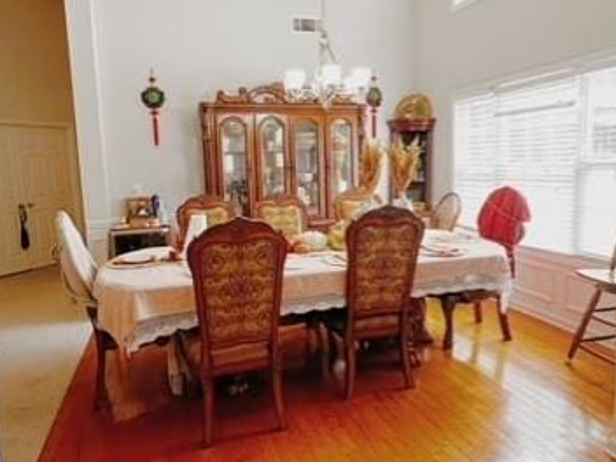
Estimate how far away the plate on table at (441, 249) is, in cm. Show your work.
Opposite edges: (419, 250), (462, 251)
Actual span ≈ 27.5 cm
Apparent span = √((462 - 419)² + (251 - 250)²) = 43 px
Focal length ≈ 470 px
Distance = focal length × actual span / apparent span = 470 × 27.5 / 43 = 300.6 cm
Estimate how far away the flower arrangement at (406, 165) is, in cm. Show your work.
Opposite edges: (402, 141), (397, 198)
Actual span ≈ 38.3 cm
Apparent span = √((402 - 397)² + (198 - 141)²) = 57 px
Distance = focal length × actual span / apparent span = 470 × 38.3 / 57 = 315.8 cm
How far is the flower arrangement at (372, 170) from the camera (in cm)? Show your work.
Opposite edges: (374, 140), (370, 194)
Actual span ≈ 40.0 cm
Apparent span = √((374 - 370)² + (194 - 140)²) = 54 px
Distance = focal length × actual span / apparent span = 470 × 40.0 / 54 = 348.1 cm
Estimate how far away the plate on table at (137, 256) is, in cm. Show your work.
Opposite edges: (109, 263), (172, 252)
Actual span ≈ 39.1 cm
Apparent span = √((172 - 109)² + (263 - 252)²) = 64 px
Distance = focal length × actual span / apparent span = 470 × 39.1 / 64 = 287.1 cm
